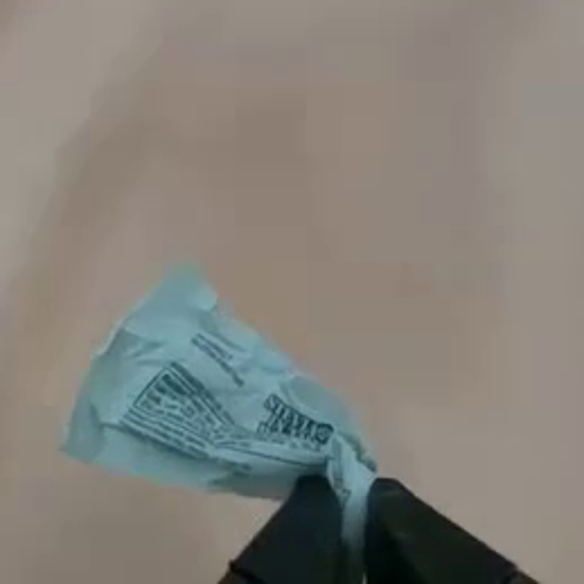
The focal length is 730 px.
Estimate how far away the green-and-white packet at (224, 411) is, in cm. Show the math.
Physical size ≈ 4.5 cm
Edge pixels: (104, 346), (367, 490)
Apparent size = sqrt((367 - 104)^2 + (490 - 346)^2) = 300 px
Distance from the camera = focal length * physical size / apparent size = 730 * 4.5 / 300 = 10.9 cm
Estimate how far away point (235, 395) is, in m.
0.110
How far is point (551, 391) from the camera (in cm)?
20.8
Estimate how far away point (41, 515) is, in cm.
17.0
